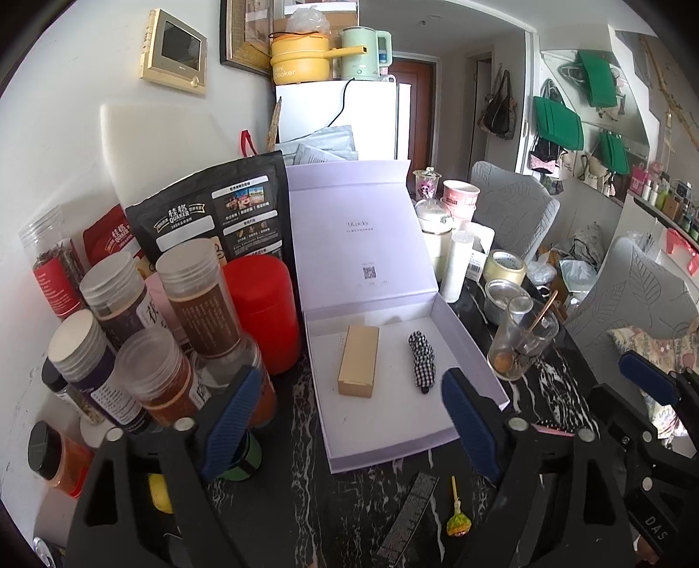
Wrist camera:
[INFO] greater camera distance (point 138,267, point 538,157): Point 538,157
[INFO] point 166,245 or point 299,248 farther away: Point 299,248
[INFO] point 559,405 distance from viewpoint: 29.8 cm
[INFO] point 337,292 camera range: 40.4 cm
[INFO] viewer distance to point 159,288: 26.2 cm
[INFO] point 559,405 / point 166,245 distance: 61.9 cm
